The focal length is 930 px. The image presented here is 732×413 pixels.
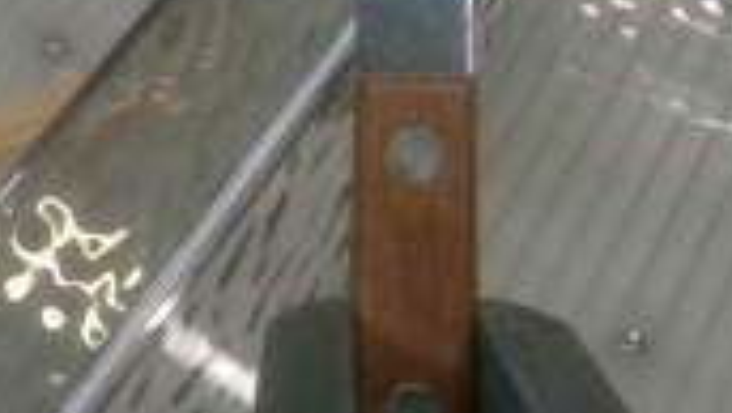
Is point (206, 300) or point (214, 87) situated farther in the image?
point (214, 87)

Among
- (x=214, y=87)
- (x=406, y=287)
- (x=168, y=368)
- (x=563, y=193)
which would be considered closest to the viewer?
(x=406, y=287)

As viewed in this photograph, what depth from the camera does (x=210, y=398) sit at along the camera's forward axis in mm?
194

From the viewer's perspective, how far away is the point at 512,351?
0.276ft

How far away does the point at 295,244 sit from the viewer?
0.206 meters

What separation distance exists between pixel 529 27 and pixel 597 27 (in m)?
0.020

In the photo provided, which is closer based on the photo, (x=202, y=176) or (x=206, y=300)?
(x=206, y=300)

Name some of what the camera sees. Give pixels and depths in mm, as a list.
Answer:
- wooden-handled steel knife (410, 185): 88 mm

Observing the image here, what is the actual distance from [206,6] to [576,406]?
16.3 cm

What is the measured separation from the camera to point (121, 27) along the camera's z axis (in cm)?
29.6

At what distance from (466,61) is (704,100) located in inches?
7.95

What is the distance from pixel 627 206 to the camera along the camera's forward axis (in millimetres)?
257

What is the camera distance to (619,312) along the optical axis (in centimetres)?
24.1

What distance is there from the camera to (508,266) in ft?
0.816

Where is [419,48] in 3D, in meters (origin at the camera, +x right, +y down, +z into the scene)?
(0.005, -0.015, 0.092)

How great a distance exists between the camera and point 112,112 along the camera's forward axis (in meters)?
0.199

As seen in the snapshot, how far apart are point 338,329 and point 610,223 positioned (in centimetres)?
17.9

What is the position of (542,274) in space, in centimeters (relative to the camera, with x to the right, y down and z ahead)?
(4.7, 1.8, 24.7)
